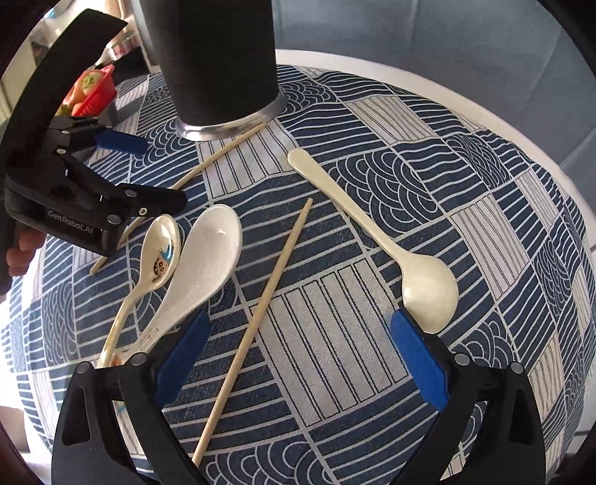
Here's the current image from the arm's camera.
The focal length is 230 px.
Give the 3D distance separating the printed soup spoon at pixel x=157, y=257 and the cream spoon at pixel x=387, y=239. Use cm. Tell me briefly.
My estimate is 14.3cm.
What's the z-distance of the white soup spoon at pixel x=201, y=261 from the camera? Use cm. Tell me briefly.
Looks like 11.0cm.
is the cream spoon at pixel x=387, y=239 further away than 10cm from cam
Yes.
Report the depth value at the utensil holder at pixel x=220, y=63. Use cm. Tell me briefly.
That's 12.1cm.
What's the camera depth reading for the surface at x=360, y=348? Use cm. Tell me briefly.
Estimated at 10.8cm.
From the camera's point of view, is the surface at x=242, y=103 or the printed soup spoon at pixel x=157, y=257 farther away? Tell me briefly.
My answer is the surface at x=242, y=103.
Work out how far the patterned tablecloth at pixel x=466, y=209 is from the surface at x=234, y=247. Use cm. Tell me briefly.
17.1cm
